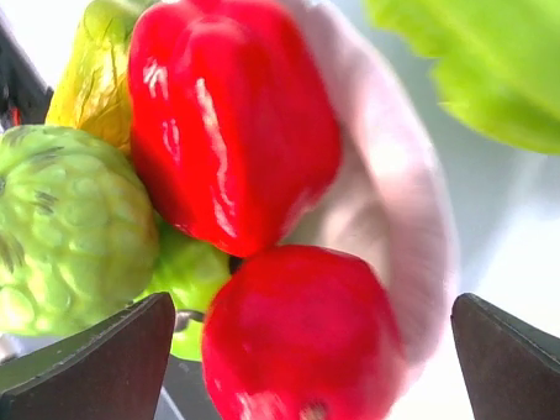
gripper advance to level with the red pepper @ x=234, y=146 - 4 cm
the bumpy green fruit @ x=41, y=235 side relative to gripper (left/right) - Left
